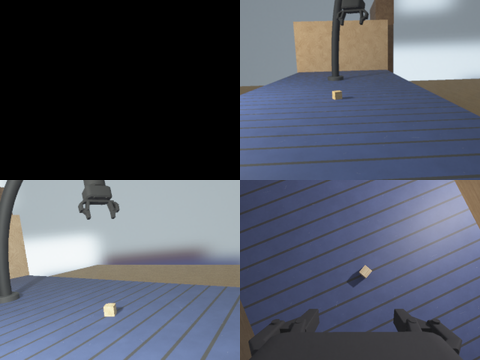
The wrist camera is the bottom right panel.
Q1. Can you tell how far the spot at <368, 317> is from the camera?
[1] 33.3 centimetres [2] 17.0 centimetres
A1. [1]

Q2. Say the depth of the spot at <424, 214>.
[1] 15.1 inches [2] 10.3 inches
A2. [1]

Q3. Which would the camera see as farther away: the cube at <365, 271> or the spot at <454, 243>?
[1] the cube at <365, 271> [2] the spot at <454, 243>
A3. [2]

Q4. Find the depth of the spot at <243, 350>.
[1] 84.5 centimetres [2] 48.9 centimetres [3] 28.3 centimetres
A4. [1]

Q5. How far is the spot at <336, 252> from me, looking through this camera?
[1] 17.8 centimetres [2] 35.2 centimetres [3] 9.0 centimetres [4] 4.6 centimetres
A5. [2]

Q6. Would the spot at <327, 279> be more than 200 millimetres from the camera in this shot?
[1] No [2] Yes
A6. [2]

